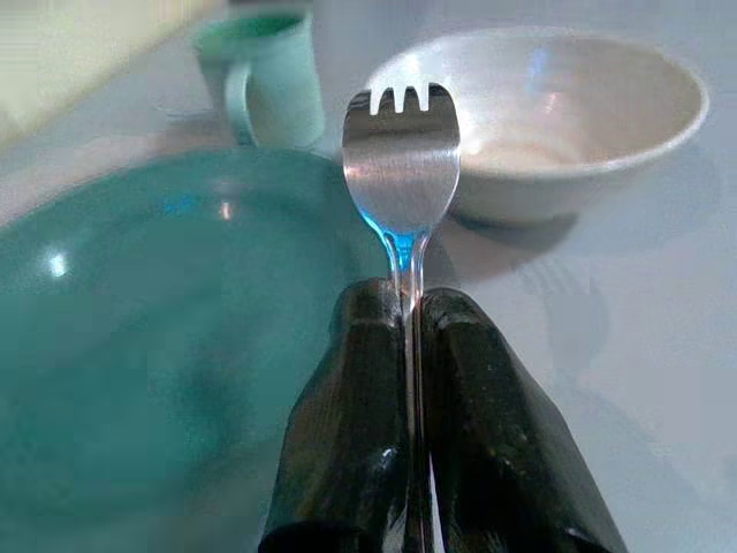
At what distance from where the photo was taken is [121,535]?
0.480 feet

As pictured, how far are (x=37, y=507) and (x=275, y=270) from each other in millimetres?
126

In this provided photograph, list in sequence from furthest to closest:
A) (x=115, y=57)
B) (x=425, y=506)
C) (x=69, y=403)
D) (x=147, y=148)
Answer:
(x=115, y=57)
(x=147, y=148)
(x=69, y=403)
(x=425, y=506)

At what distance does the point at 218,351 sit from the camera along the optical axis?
0.200 meters

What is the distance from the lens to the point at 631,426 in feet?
0.531

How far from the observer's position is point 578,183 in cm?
16.8

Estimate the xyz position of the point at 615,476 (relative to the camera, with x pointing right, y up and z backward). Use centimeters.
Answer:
(8.0, -6.7, -15.1)

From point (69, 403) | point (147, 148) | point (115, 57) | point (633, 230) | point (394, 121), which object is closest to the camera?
point (394, 121)

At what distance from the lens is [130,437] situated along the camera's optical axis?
17.7 centimetres

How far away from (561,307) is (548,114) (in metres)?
0.124

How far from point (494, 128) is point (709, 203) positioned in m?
0.117

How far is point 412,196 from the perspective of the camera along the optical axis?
0.372 ft

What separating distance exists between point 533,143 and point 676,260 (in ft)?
0.319

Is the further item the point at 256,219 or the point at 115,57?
the point at 115,57

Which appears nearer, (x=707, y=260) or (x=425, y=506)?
(x=425, y=506)

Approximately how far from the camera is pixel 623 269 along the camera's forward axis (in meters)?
0.211

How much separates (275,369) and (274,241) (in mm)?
77

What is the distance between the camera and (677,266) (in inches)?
8.20

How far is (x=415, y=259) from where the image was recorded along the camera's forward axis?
11.0 centimetres

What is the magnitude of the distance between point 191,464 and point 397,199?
12.2 centimetres

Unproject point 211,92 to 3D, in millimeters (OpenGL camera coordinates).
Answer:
(-96, 109, -283)

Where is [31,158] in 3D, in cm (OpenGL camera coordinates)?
(-27.4, 9.2, -37.8)

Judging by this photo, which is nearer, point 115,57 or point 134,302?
point 134,302
